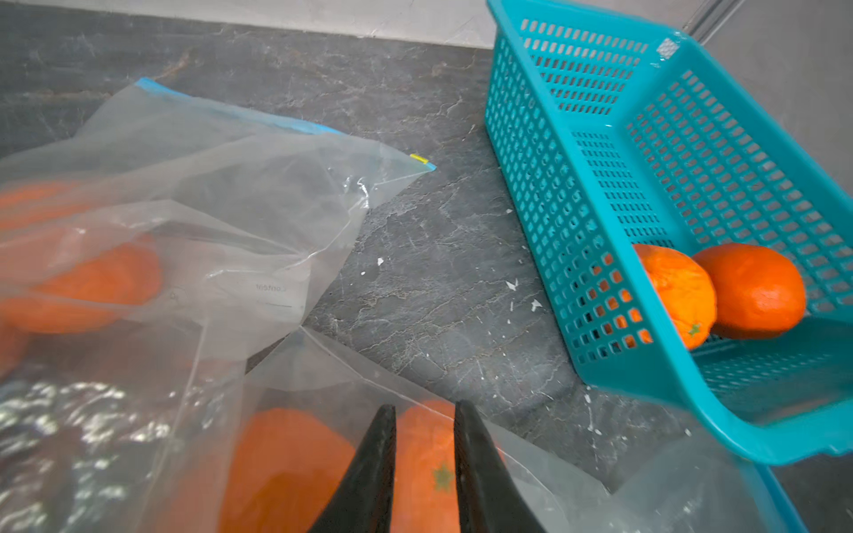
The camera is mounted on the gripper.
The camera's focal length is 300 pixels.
Is the claw currently positioned right of the orange at pixel (756,278)? Write 1 for yes and 0 for no. -> 0
Is 20 centimetres of forward travel enough to carry the fingertips beyond the point where they line up with the teal basket at pixel (641,152)? Write 1 for yes and 0 for no. -> 0
gripper needs to avoid the teal basket at pixel (641,152) — move left or right? -> left
Toward the teal basket at pixel (641,152) in the image: is the orange at pixel (756,278) moved up or down? -> up
Camera-relative depth: does the teal basket at pixel (641,152) move closer or farther to get to the orange at pixel (756,278)? -> closer
